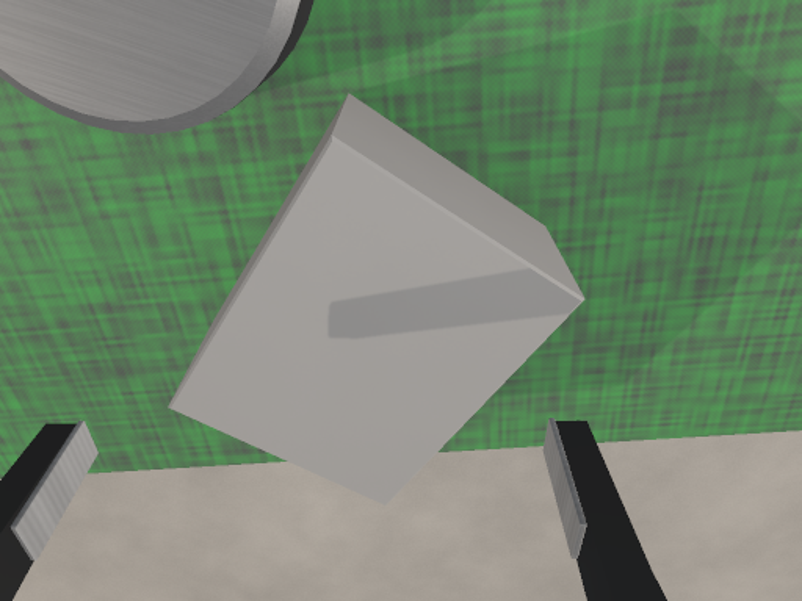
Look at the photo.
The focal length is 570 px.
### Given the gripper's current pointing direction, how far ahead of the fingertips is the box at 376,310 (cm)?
It's 3.1 centimetres.

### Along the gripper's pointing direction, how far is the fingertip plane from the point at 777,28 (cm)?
Around 8.2 centimetres forward.

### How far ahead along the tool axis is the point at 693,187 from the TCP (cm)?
It's 8.0 centimetres.

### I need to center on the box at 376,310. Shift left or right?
Right, judging by the image.

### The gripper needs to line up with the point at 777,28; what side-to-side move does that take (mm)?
Maybe 120 millimetres to the right.

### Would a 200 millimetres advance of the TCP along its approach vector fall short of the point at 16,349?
No.

